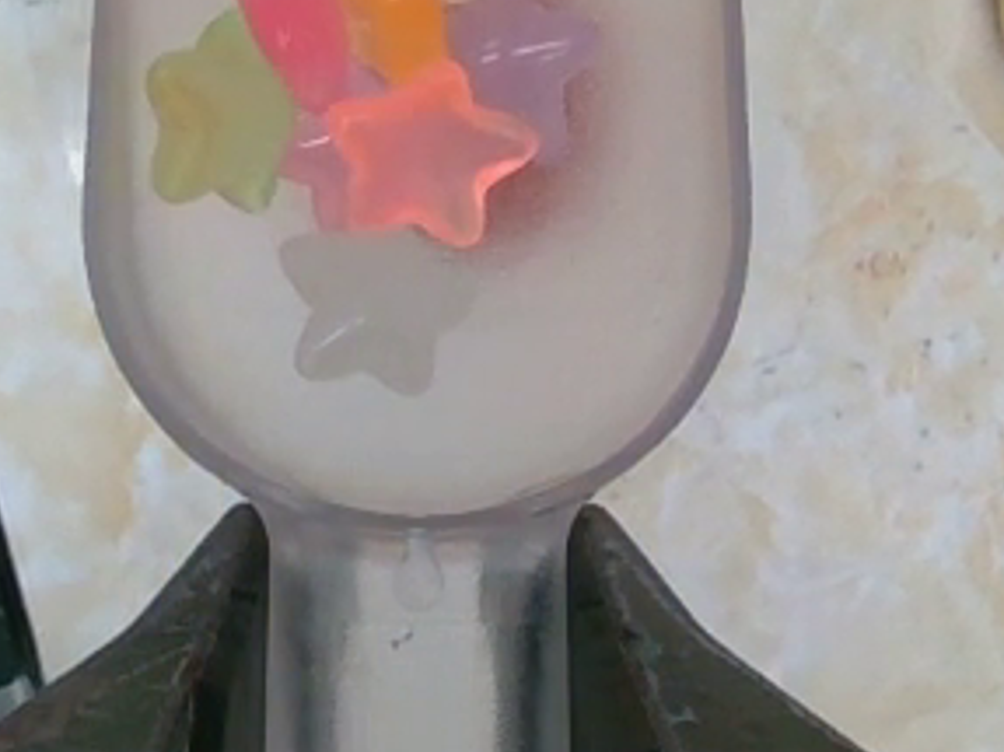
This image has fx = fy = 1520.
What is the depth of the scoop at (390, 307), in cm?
12.5
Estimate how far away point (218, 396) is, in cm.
11.9
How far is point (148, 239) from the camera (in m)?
0.119
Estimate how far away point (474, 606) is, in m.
0.121
